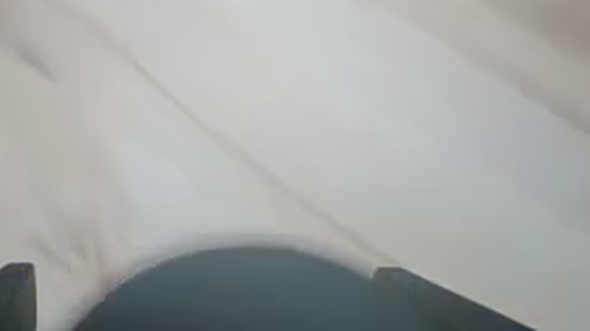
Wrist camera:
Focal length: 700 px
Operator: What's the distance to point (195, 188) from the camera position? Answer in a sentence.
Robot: That's 6.8 inches.
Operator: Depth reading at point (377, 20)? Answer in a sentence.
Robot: Point (377, 20) sits about 7.9 inches away.
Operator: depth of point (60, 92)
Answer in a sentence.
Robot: It's roughly 6.7 inches from the lens.
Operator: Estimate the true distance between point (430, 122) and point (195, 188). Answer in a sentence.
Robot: It comes to 2.6 inches.
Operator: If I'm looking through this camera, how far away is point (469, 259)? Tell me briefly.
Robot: 7.3 inches, roughly.
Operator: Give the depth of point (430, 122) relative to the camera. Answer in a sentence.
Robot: The camera is 7.7 inches from point (430, 122).
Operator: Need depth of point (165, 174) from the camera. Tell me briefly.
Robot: 6.8 inches from the camera.
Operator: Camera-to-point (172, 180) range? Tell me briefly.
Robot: 6.8 inches from the camera.
